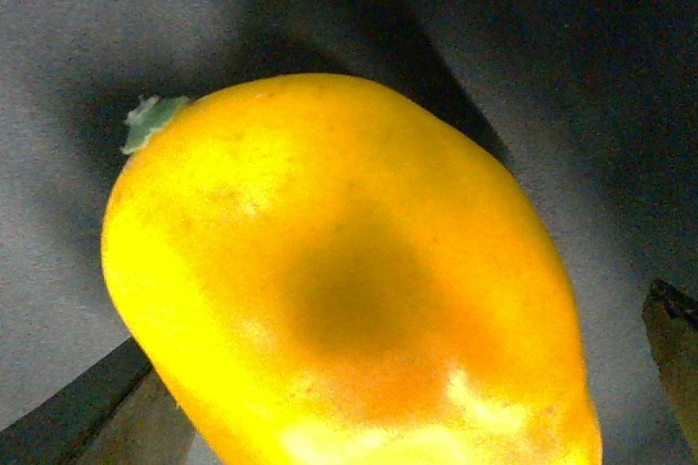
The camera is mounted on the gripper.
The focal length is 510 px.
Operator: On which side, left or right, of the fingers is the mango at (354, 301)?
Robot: I'm going with left.
